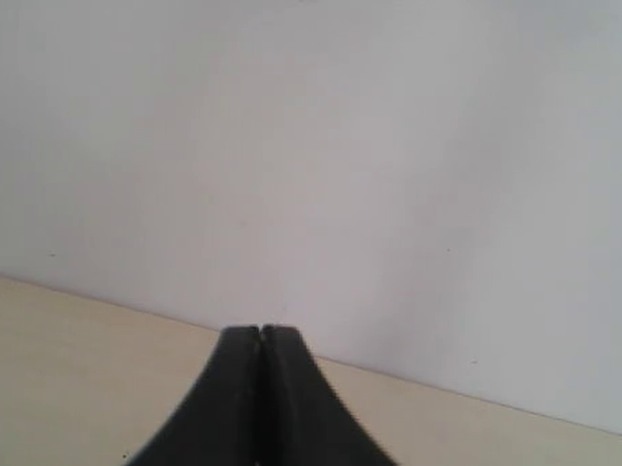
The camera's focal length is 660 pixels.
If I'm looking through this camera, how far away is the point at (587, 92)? ~70.2 cm.
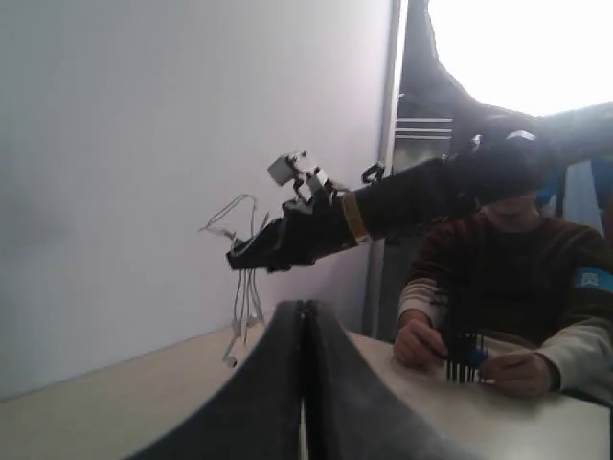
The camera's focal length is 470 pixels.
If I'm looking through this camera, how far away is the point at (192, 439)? ~6.1 cm.
